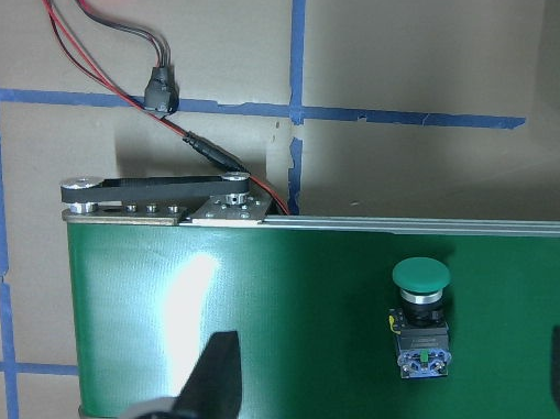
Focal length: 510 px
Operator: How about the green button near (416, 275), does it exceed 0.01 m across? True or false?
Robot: true
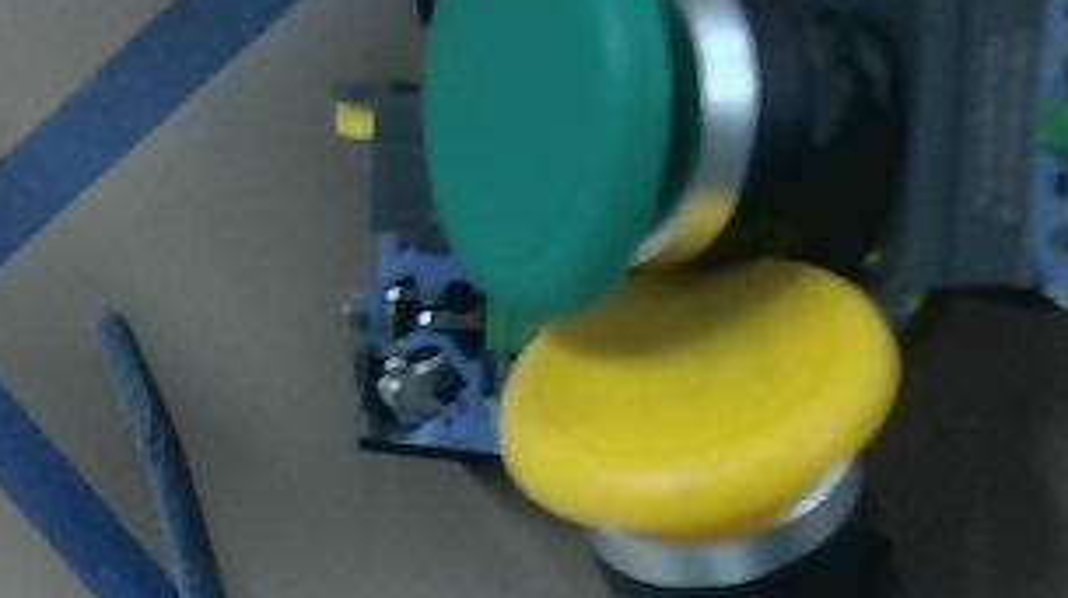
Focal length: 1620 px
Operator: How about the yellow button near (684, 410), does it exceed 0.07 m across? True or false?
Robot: false
